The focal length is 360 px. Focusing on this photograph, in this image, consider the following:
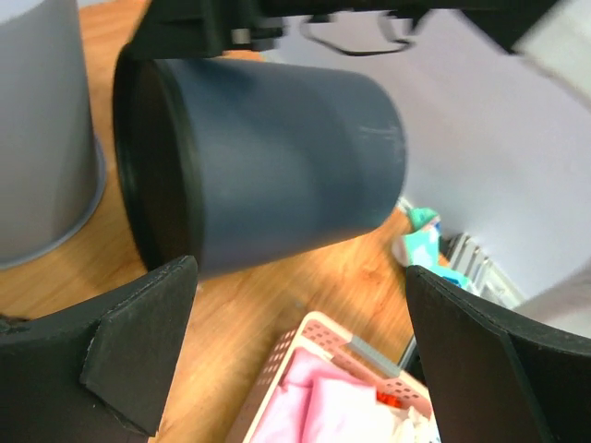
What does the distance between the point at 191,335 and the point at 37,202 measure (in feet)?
0.707

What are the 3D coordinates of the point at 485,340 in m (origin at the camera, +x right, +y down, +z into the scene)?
(0.044, 0.027, 0.084)

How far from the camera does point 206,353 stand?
422 millimetres

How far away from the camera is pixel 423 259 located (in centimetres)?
60.2

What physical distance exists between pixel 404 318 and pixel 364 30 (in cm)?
48.4

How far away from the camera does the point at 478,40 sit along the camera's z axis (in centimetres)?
52.0

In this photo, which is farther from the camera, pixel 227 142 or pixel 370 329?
pixel 370 329

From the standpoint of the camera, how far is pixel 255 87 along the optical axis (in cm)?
29.6

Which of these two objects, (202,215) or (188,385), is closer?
(202,215)

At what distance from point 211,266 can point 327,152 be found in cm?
13.9

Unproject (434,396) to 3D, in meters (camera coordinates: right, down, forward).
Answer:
(0.043, 0.056, 0.116)

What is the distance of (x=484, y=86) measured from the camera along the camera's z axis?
0.554 metres

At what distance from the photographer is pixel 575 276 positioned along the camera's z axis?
321 millimetres

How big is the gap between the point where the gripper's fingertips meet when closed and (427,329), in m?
0.054

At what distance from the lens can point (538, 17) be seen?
0.190 m

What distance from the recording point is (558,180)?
0.576 metres

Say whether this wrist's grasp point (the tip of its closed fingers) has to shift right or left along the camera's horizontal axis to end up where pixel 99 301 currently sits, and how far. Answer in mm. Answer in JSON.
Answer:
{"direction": "left", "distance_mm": 53}

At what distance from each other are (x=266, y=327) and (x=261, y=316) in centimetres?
1.5

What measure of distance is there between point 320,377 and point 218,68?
0.331m

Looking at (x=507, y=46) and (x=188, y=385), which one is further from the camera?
(x=188, y=385)

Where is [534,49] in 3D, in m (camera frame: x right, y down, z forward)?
(0.131, -0.099, 0.200)

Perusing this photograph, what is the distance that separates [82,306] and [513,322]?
0.354ft

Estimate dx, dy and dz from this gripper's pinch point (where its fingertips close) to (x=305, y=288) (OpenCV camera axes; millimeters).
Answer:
(7, 73, 368)

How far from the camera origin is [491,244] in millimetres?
721

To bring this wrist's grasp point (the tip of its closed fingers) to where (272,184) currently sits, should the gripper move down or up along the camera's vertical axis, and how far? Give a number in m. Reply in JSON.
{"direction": "up", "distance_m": 0.051}

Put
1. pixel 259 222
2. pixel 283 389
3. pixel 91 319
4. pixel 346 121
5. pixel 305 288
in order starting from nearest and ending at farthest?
pixel 91 319 < pixel 259 222 < pixel 346 121 < pixel 283 389 < pixel 305 288

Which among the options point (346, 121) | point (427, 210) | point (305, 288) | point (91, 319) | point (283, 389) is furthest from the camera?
point (427, 210)
